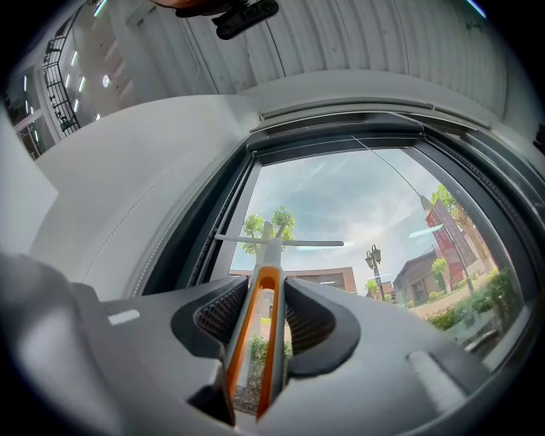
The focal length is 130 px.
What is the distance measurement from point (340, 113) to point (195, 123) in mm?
624

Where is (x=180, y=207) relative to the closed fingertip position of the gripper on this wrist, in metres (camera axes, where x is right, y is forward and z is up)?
(-0.181, 0.134, 0.068)

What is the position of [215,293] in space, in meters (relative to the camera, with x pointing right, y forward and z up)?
(-0.031, 0.065, -0.046)

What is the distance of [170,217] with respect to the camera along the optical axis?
21.6 cm

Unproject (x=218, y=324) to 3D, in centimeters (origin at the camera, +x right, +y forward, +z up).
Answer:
(-3.1, 6.1, -6.6)

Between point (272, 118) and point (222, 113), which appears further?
point (272, 118)

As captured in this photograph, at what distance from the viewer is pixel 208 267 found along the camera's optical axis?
0.678 ft

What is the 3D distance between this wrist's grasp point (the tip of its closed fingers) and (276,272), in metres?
0.014

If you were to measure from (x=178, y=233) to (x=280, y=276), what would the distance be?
0.690ft

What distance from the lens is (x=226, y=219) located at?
0.284 metres

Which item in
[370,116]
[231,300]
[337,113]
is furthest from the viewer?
[370,116]

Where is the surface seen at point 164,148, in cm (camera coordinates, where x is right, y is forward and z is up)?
(-21.6, 20.5, 13.7)

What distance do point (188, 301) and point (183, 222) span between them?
0.223 metres

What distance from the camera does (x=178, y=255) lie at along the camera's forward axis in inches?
7.61

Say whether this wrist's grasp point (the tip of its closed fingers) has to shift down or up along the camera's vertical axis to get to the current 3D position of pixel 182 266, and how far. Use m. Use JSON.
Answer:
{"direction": "down", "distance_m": 0.039}

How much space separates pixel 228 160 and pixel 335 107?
101.6cm

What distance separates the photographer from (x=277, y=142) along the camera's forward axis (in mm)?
479

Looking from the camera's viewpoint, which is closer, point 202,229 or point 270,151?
point 202,229

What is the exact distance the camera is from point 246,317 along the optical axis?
0.243 ft

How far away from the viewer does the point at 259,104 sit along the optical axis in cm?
92.1

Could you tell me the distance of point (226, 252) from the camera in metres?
0.253

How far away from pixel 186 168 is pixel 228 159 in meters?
0.187

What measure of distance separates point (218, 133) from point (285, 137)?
257 millimetres

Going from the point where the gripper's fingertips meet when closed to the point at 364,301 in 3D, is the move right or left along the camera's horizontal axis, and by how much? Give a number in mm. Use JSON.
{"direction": "right", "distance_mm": 56}

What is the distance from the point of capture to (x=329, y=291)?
0.220 feet

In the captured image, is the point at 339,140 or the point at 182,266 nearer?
the point at 182,266

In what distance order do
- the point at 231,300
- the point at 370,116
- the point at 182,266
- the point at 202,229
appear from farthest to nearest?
the point at 370,116
the point at 202,229
the point at 182,266
the point at 231,300
